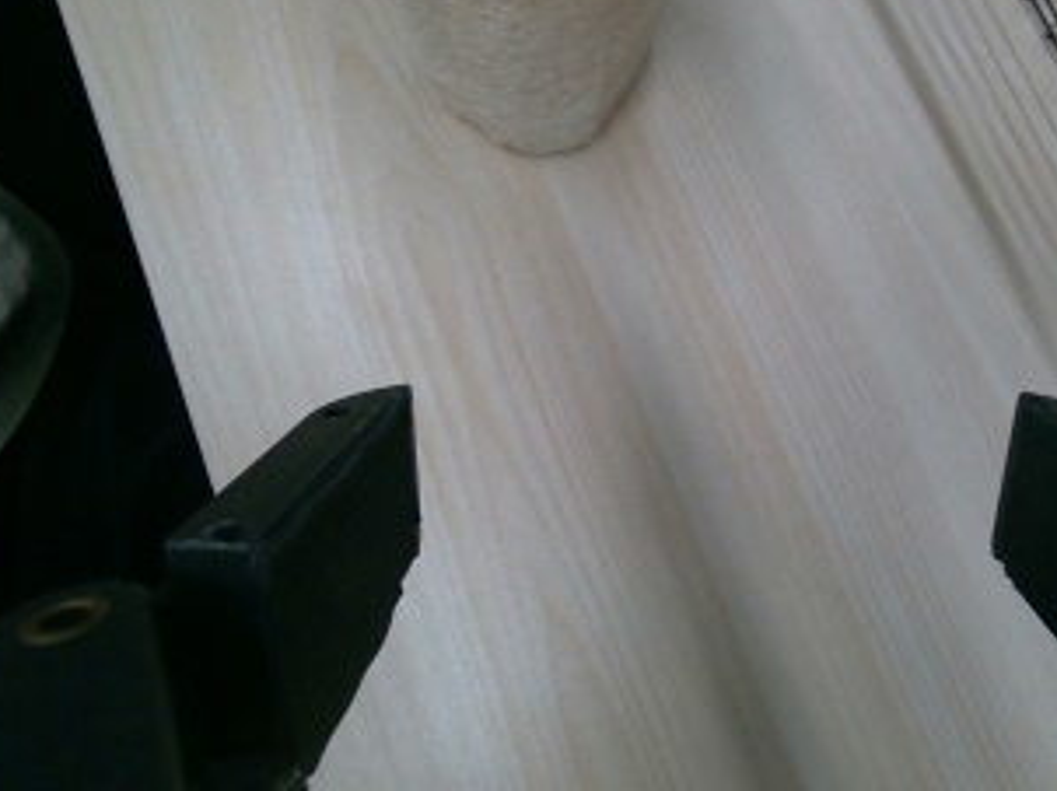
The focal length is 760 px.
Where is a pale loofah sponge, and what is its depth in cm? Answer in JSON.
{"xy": [533, 19], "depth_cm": 14.5}
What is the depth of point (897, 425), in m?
0.19
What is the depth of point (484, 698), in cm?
18.0
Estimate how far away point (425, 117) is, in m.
0.20
